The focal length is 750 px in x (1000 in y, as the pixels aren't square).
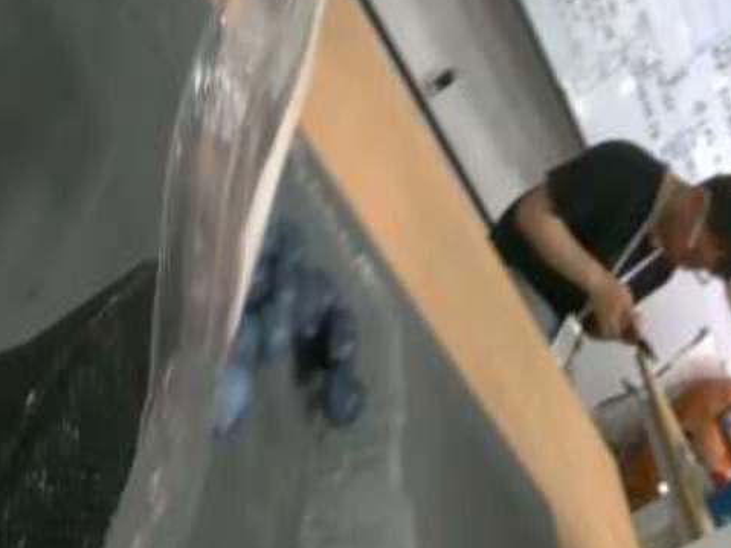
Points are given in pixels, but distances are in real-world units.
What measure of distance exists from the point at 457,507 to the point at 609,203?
69.14 inches

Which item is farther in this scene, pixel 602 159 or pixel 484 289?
pixel 602 159

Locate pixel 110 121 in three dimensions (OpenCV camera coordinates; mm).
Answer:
(-88, -40, 260)

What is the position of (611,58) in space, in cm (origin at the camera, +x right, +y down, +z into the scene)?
(93.4, -61.1, 271.7)

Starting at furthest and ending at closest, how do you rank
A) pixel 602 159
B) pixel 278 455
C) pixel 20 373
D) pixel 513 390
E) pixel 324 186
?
1. pixel 602 159
2. pixel 513 390
3. pixel 324 186
4. pixel 278 455
5. pixel 20 373

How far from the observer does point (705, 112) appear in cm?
282.9

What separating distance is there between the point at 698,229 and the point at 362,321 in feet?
5.854

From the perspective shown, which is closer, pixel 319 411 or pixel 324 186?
pixel 319 411

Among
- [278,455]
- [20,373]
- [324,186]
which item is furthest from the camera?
[324,186]

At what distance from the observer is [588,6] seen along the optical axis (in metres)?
2.614

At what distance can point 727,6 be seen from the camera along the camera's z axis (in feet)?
8.578

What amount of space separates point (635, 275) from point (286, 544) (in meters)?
2.016

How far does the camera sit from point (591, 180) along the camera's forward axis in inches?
80.35

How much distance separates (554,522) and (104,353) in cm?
50.9

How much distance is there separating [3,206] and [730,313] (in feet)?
10.452

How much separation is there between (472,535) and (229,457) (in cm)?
20.0

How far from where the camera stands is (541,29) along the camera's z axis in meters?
2.661

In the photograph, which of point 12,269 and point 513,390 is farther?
point 513,390

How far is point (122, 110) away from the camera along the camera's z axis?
268mm

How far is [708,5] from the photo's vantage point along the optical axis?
2.607 metres

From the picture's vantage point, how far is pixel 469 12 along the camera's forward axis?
114.72 inches

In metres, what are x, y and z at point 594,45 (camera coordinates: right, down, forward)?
(0.861, -0.644, 2.690)

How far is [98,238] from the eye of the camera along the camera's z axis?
232mm
